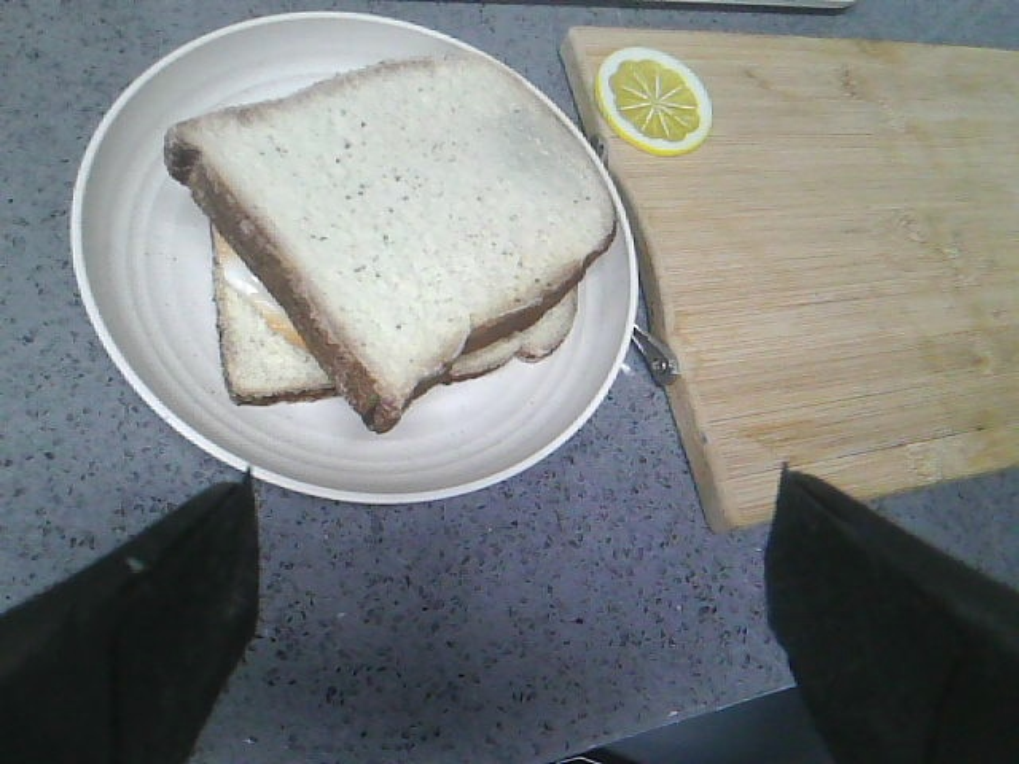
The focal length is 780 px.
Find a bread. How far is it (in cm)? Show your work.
Location: (411, 202)
Opposite edges: (318, 83), (510, 332)
Apparent size = sqrt((510 - 318)^2 + (332 - 83)^2) = 314 px
Real size: about 10.6 cm
Depth = focal length * real size / apparent size = 780 * 10.6 / 314 = 26.3 cm
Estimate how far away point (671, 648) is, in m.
0.278
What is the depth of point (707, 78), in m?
0.381
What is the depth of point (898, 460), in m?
0.328
